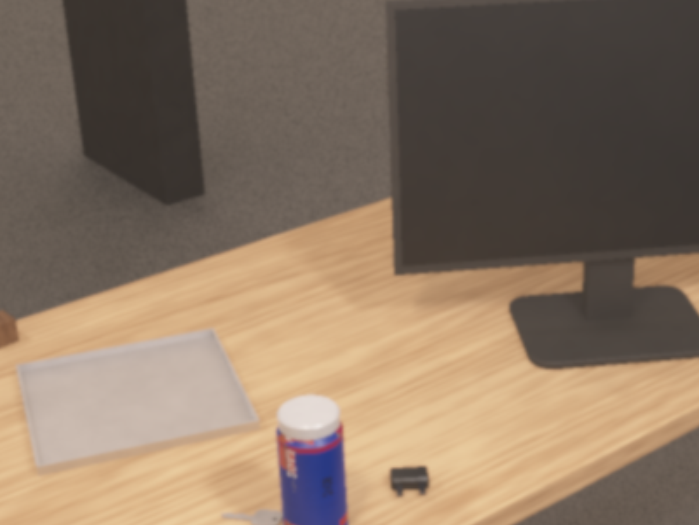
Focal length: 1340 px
which is deeper the tray near (131, 400) or the key near (258, 518) tray
Let me know the depth of the plug near (410, 478). Answer in cm. Digits only. 130
Need depth of the monitor near (616, 143) from the camera. Answer in cm. Digits only. 147
What distance separates the spot at (96, 381) from the camera (cm)? Digits only. 152
